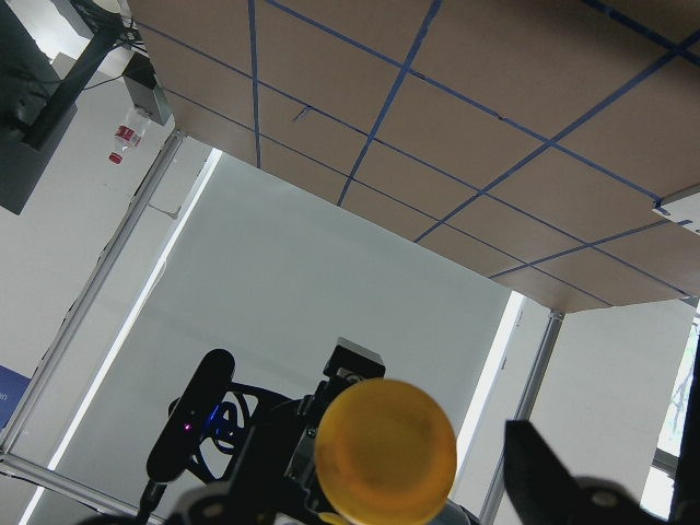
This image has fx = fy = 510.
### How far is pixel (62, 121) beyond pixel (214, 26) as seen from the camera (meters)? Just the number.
0.401

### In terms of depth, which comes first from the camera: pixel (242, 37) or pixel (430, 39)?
pixel (430, 39)

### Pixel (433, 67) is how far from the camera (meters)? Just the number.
0.699

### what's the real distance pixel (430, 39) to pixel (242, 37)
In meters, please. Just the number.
0.338

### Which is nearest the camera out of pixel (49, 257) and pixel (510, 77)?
pixel (510, 77)

